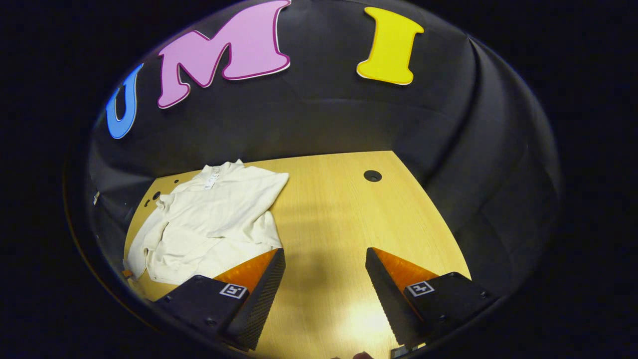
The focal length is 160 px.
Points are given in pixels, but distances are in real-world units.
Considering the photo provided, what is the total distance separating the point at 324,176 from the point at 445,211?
0.571 meters

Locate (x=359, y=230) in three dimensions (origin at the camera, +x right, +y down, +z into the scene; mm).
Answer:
(87, 117, 335)

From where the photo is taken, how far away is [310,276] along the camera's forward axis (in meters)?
0.259

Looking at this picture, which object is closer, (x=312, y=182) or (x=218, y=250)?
(x=218, y=250)

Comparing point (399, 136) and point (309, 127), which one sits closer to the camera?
point (309, 127)

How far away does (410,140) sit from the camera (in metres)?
0.523

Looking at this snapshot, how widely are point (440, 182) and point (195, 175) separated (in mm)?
983

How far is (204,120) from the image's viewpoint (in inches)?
12.91

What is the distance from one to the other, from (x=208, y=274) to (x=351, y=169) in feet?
1.668

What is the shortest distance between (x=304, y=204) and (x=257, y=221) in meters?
0.129

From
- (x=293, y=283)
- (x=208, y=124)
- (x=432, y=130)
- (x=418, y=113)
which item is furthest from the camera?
(x=432, y=130)

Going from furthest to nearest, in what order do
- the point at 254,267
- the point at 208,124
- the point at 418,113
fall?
the point at 418,113
the point at 208,124
the point at 254,267

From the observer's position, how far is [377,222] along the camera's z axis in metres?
0.349

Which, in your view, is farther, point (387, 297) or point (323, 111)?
point (323, 111)

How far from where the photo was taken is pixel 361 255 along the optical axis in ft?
0.943

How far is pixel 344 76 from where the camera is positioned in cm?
30.2

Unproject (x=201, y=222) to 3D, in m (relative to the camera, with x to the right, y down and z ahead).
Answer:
(-0.319, 0.118, 0.331)

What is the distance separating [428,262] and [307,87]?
1.757 ft

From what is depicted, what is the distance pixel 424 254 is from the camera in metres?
0.265

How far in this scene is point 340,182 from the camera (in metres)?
0.457

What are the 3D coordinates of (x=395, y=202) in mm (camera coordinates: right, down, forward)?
(201, 57, 390)

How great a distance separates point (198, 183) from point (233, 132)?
0.839ft

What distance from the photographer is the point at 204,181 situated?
0.460 meters
